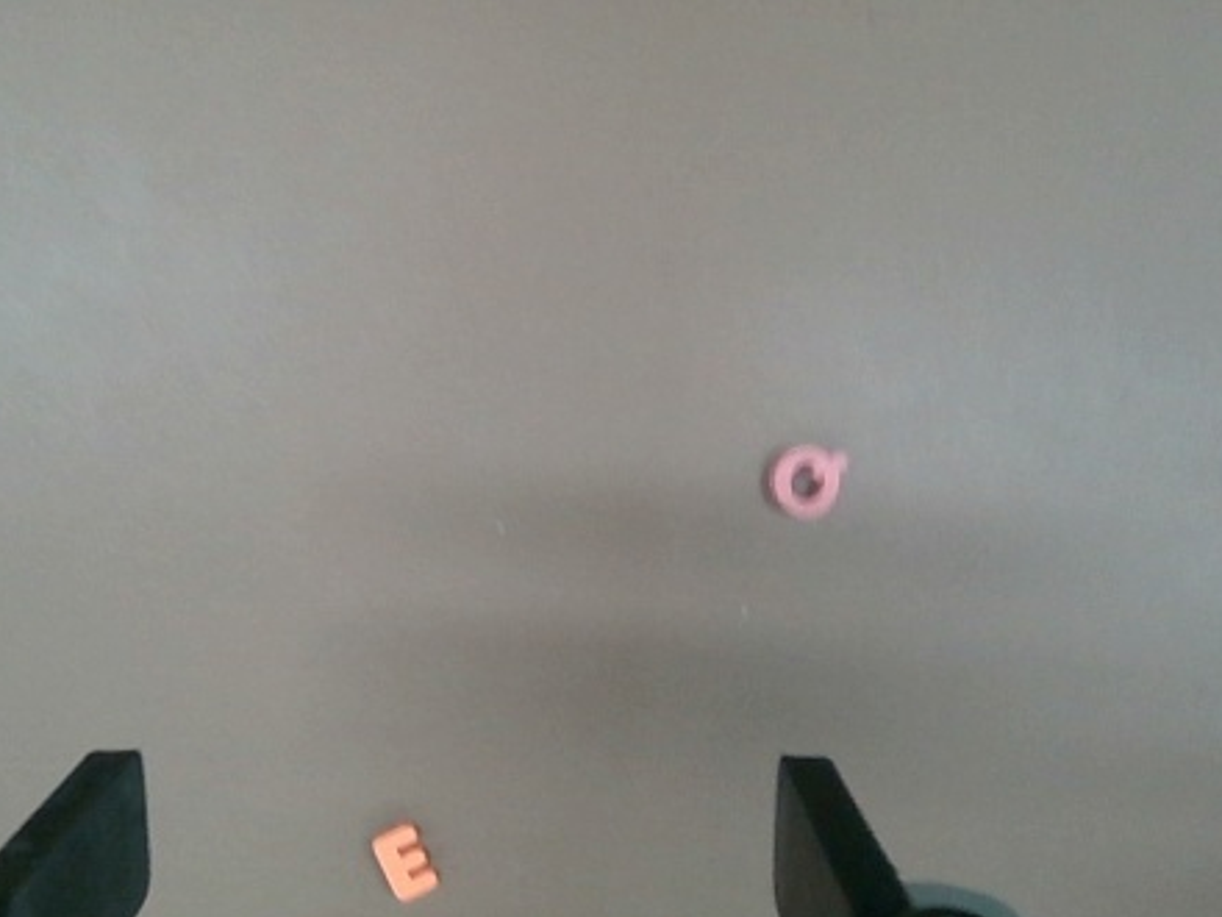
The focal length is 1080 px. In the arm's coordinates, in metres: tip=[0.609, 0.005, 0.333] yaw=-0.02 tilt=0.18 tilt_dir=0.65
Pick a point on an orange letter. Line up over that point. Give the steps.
Orange letter: pixel (398, 848)
Spot straight below the gripper: (407, 558)
Gap right in the picture ≈ -0.006 m
Gap up in the picture ≈ -0.134 m
Picture right, in the arm's axes = (cos(yaw), sin(yaw)) = (cos(-0.02), sin(-0.02)) = (1.000, -0.020)
Picture up, in the arm's axes = (-sin(yaw), cos(yaw)) = (0.020, 1.000)
Move = gap right * picture right + gap up * picture up = -0.006 * (1.000, -0.020) + (-0.134) * (0.020, 1.000) = (-0.009, -0.134) m
New position = tip + move = (0.609, 0.005) + (-0.009, -0.134) = (0.600, -0.129) m
Length of the move = sqrt((-0.009)^2 + (-0.134)^2) = 0.134 m
Already lined up (within 0.02 m)? 0.134 >= 0.02, so no
